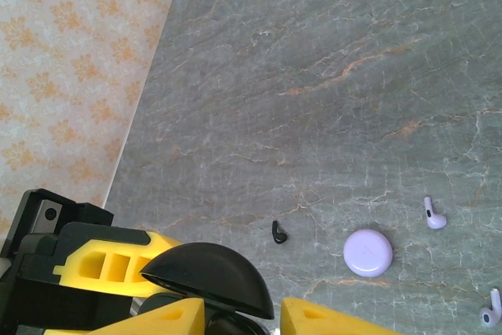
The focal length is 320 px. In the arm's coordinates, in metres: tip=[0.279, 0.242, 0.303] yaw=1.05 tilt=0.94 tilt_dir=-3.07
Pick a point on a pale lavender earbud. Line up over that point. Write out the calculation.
Pale lavender earbud: pixel (437, 221)
Where the gripper would land: (248, 311)
Offset right in the picture: about 0.024 m
Offset up in the picture: about 0.063 m
Picture right, in the arm's axes = (cos(yaw), sin(yaw)) = (cos(1.05), sin(1.05)) = (0.498, 0.867)
Picture up, in the arm's axes = (-sin(yaw), cos(yaw)) = (-0.867, 0.498)
Move = offset right * picture right + offset up * picture up = 0.024 * (0.498, 0.867) + 0.063 * (-0.867, 0.498) = (-0.043, 0.052) m
Target = tip + move = (0.279, 0.242) + (-0.043, 0.052) = (0.236, 0.294) m
Length of the move = sqrt((-0.043)^2 + 0.052^2) = 0.067 m
Lined up to begin with (within 0.02 m)? 0.067 >= 0.02, so no
